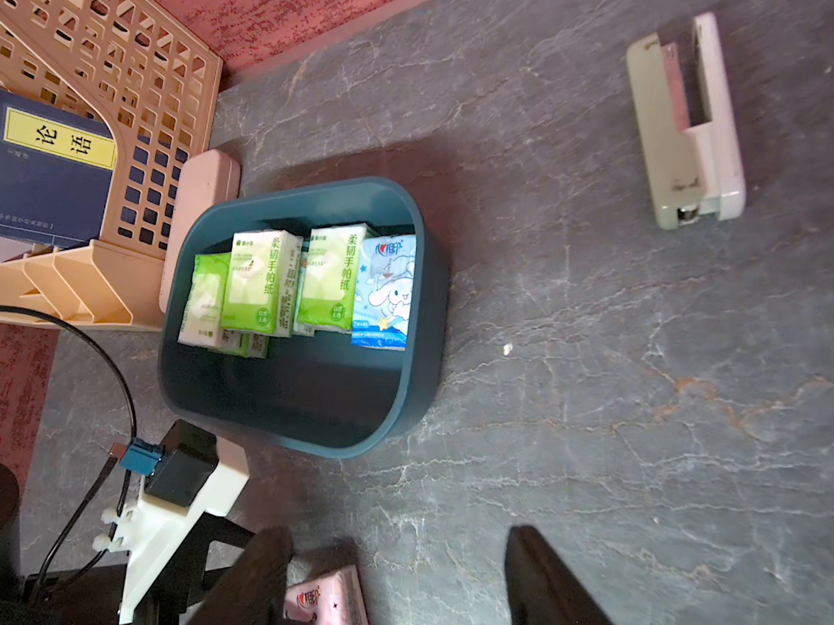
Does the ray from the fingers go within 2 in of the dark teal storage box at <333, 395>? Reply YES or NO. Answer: NO
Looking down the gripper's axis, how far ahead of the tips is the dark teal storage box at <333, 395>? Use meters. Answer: 0.205 m
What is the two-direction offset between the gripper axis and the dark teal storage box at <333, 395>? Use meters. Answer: left: 0.047 m; down: 0.113 m
